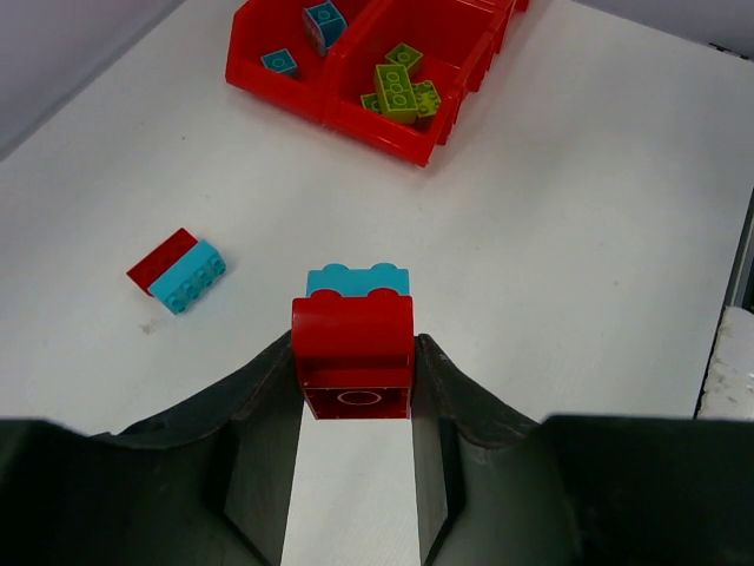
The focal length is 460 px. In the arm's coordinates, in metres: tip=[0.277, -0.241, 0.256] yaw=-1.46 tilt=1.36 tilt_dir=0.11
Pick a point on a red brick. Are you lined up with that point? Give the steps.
Red brick: at (355, 355)
Where the gripper would land if lowered vertically: (355, 342)
Error right in the picture ≈ 0.001 m
Error up in the picture ≈ -0.014 m
Picture right, in the arm's axes = (cos(yaw), sin(yaw)) = (cos(-1.46), sin(-1.46)) = (0.111, -0.994)
Picture up, in the arm's axes = (-sin(yaw), cos(yaw)) = (0.994, 0.111)
Move = error right × picture right + error up × picture up = 0.001 × (0.111, -0.994) + (-0.014) × (0.994, 0.111) = (-0.014, -0.003) m
New position = tip + move = (0.277, -0.241) + (-0.014, -0.003) = (0.263, -0.244) m
Length of the move = √((-0.014)² + (-0.003)²) = 0.014 m
Lined up (within 0.02 m)? 0.014 < 0.02, so yes
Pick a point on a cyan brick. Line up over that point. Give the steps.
Cyan brick: at (356, 282)
Where the gripper would land if lowered vertically: (355, 342)
Error right in the picture ≈ 0.001 m
Error up in the picture ≈ 0.011 m
Picture right, in the arm's axes = (cos(yaw), sin(yaw)) = (cos(-1.46), sin(-1.46)) = (0.111, -0.994)
Picture up, in the arm's axes = (-sin(yaw), cos(yaw)) = (0.994, 0.111)
Move = error right × picture right + error up × picture up = 0.001 × (0.111, -0.994) + 0.011 × (0.994, 0.111) = (0.011, 0.000) m
New position = tip + move = (0.277, -0.241) + (0.011, 0.000) = (0.288, -0.241) m
Length of the move = √(0.011² + 0.000²) = 0.011 m
Lined up before moving (within 0.02 m)? 0.011 < 0.02, so yes
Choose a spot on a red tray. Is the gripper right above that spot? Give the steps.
Red tray: at (368, 124)
Where the gripper would land if lowered vertically: (355, 342)
Error right in the picture ≈ 0.001 m
Error up in the picture ≈ 0.296 m
Picture right, in the arm's axes = (cos(yaw), sin(yaw)) = (cos(-1.46), sin(-1.46)) = (0.111, -0.994)
Picture up, in the arm's axes = (-sin(yaw), cos(yaw)) = (0.994, 0.111)
Move = error right × picture right + error up × picture up = 0.001 × (0.111, -0.994) + 0.296 × (0.994, 0.111) = (0.294, 0.032) m
New position = tip + move = (0.277, -0.241) + (0.294, 0.032) = (0.571, -0.209) m
Length of the move = √(0.294² + 0.032²) = 0.296 m
Lined up (within 0.02 m)? 0.296 ≥ 0.02, so no
